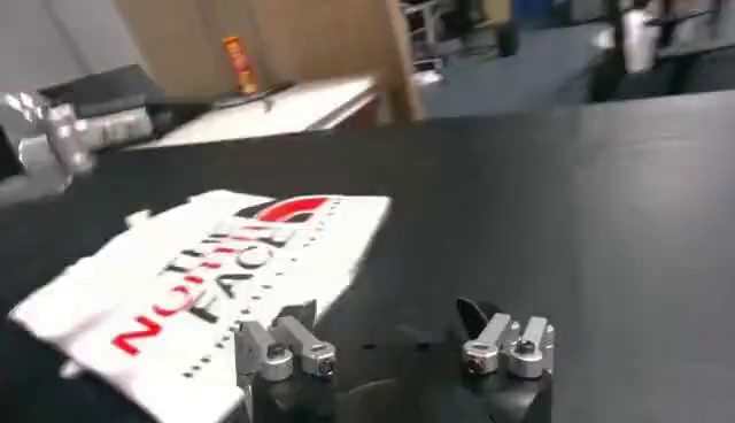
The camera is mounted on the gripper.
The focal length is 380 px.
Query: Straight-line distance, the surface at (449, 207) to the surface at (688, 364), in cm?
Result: About 21.5 centimetres.
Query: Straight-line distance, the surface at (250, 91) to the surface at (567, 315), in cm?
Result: About 152.7 centimetres.
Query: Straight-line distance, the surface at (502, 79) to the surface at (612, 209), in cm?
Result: About 404.2 centimetres.
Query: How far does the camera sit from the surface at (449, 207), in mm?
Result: About 362 millimetres.
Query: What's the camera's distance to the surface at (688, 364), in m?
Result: About 0.178 metres.
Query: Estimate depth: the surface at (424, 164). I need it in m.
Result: About 0.464 metres.
